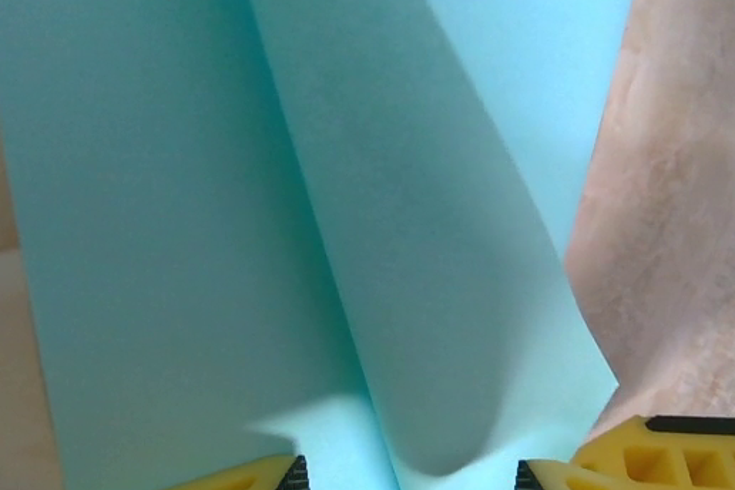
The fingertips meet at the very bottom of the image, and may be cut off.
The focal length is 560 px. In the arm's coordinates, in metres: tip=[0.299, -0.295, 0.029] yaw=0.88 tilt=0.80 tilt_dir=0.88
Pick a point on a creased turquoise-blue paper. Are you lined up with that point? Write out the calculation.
Creased turquoise-blue paper: at (439, 64)
Where the gripper would land if lowered straight down: (392, 470)
Offset right in the image ≈ 0.011 m
Offset up in the image ≈ 0.065 m
Image right, in the arm's axes = (cos(yaw), sin(yaw)) = (cos(0.88), sin(0.88)) = (0.637, 0.771)
Image up, in the arm's axes = (-sin(yaw), cos(yaw)) = (-0.771, 0.637)
Move = offset right × image right + offset up × image up = 0.011 × (0.637, 0.771) + 0.065 × (-0.771, 0.637) = (-0.043, 0.050) m
New position = tip + move = (0.299, -0.295) + (-0.043, 0.050) = (0.256, -0.245) m
Length of the move = √((-0.043)² + 0.050²) = 0.066 m
Lined up (within 0.02 m)? 0.066 ≥ 0.02, so no
